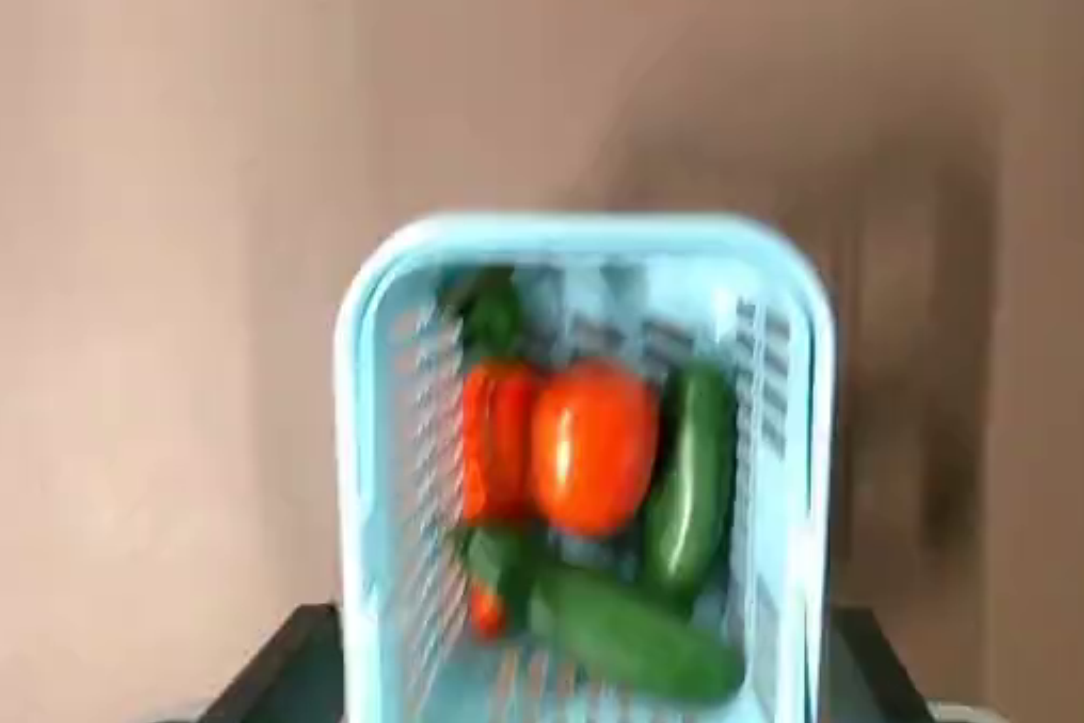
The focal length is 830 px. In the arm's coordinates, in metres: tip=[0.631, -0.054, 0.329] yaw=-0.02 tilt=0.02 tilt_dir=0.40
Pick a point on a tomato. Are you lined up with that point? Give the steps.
Tomato: at (594, 429)
Going straight down, the gripper lands at: (611, 372)
Gap right in the image ≈ -0.009 m
Gap up in the image ≈ -0.025 m
Image right, in the arm's axes = (cos(yaw), sin(yaw)) = (cos(-0.02), sin(-0.02)) = (1.000, -0.020)
Image up, in the arm's axes = (-sin(yaw), cos(yaw)) = (0.020, 1.000)
Move = gap right * image right + gap up * image up = -0.009 * (1.000, -0.020) + (-0.025) * (0.020, 1.000) = (-0.009, -0.025) m
New position = tip + move = (0.631, -0.054) + (-0.009, -0.025) = (0.622, -0.079) m
Distance to move = sqrt((-0.009)^2 + (-0.025)^2) = 0.027 m
Lined up (within 0.02 m)? 0.027 >= 0.02, so no
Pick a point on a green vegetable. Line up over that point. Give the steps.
Green vegetable: at (636, 643)
Going straight down, the gripper lands at: (611, 372)
Gap right in the image ≈ 0.011 m
Gap up in the image ≈ -0.138 m
Image right, in the arm's axes = (cos(yaw), sin(yaw)) = (cos(-0.02), sin(-0.02)) = (1.000, -0.020)
Image up, in the arm's axes = (-sin(yaw), cos(yaw)) = (0.020, 1.000)
Move = gap right * image right + gap up * image up = 0.011 * (1.000, -0.020) + (-0.138) * (0.020, 1.000) = (0.008, -0.138) m
New position = tip + move = (0.631, -0.054) + (0.008, -0.138) = (0.639, -0.192) m
Distance to move = sqrt(0.008^2 + (-0.138)^2) = 0.138 m
Already lined up (within 0.02 m)? 0.138 >= 0.02, so no
